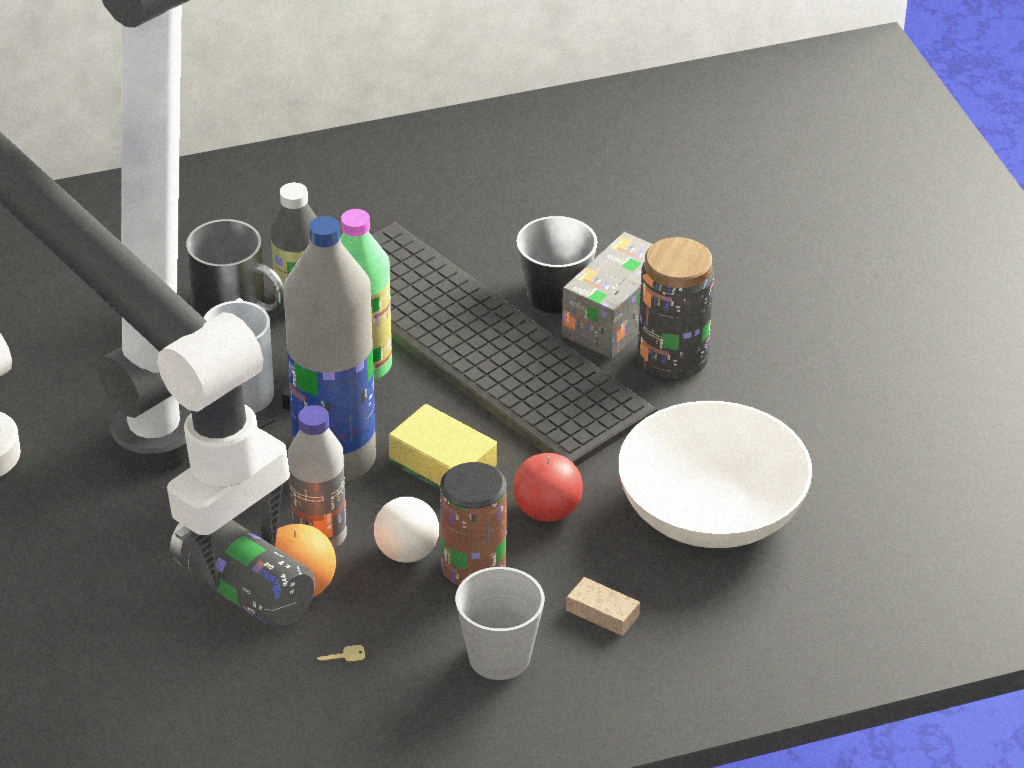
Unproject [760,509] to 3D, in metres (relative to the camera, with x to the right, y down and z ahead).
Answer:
(0.259, 0.131, 2.997)

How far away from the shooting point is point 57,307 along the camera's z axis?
3240mm

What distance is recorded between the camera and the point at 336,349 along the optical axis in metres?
2.91

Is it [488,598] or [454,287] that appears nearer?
[488,598]

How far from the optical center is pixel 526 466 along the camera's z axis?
296.4 cm

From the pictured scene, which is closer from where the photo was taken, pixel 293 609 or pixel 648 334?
pixel 293 609

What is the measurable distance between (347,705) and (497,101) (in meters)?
1.00

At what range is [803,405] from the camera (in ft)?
10.26

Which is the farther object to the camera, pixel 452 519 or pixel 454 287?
pixel 454 287

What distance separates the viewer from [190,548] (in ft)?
8.80

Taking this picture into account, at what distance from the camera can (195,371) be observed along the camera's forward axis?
8.327ft

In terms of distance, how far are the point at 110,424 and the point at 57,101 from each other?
0.49 m

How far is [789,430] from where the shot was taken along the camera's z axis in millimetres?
3006

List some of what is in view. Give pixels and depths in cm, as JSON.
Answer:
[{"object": "bowl", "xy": [714, 473], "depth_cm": 303.8}, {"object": "ball", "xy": [406, 529], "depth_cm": 289.8}]

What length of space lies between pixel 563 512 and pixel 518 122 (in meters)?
0.71

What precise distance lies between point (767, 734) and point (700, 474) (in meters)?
0.36

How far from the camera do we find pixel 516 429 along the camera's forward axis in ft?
10.13

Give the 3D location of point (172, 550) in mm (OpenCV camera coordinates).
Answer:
(-326, 160, 2761)
